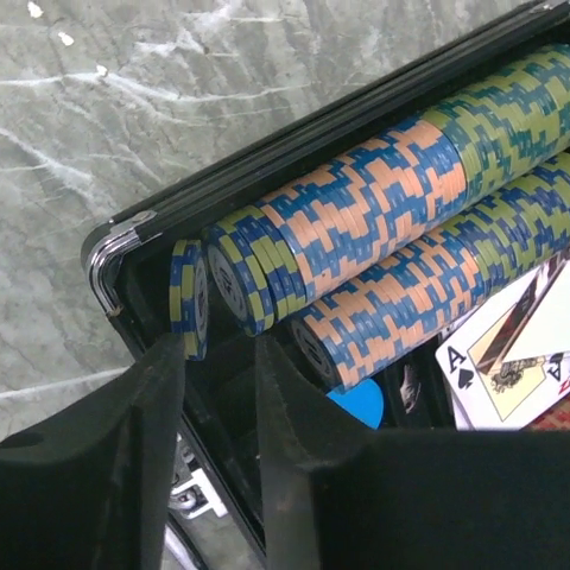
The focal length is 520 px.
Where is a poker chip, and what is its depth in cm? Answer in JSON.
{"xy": [190, 285], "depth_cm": 15.2}
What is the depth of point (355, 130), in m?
0.17
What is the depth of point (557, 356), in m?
0.25
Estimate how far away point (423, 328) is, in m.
0.19
